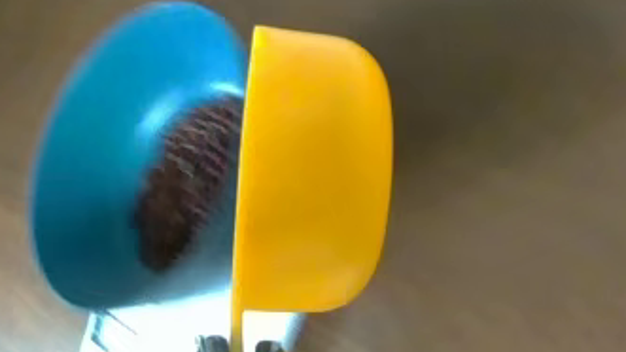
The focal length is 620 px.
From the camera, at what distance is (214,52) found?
0.347m

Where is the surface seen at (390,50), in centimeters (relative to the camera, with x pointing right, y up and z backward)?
(4.5, 7.4, -36.6)

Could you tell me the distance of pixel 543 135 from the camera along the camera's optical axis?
11.93 inches

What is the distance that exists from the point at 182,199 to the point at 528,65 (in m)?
0.203

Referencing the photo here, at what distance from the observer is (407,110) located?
34.7 centimetres

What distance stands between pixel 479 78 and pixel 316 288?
0.803ft

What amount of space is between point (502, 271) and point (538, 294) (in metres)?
0.018

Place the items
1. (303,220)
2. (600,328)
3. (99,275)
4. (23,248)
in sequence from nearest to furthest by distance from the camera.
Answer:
(303,220) < (600,328) < (99,275) < (23,248)

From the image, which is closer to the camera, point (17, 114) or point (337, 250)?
point (337, 250)

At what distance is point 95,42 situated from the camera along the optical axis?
0.551m

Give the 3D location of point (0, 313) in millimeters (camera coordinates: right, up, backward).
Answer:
(-270, -119, -510)

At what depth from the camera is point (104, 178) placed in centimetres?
38.5

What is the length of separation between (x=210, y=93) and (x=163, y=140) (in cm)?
4.5

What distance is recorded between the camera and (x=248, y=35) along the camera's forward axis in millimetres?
436

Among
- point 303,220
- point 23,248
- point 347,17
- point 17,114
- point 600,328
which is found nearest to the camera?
point 303,220

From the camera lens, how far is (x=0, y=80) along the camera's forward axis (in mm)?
638

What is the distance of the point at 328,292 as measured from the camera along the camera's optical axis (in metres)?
0.113

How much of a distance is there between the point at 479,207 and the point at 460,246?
0.021 metres

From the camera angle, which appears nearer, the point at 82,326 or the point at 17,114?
the point at 82,326

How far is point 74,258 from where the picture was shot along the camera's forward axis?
1.125ft

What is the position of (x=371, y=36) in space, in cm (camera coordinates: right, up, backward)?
(3.5, 8.5, -37.6)

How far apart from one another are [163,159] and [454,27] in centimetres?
19.1

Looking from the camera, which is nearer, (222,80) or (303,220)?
(303,220)
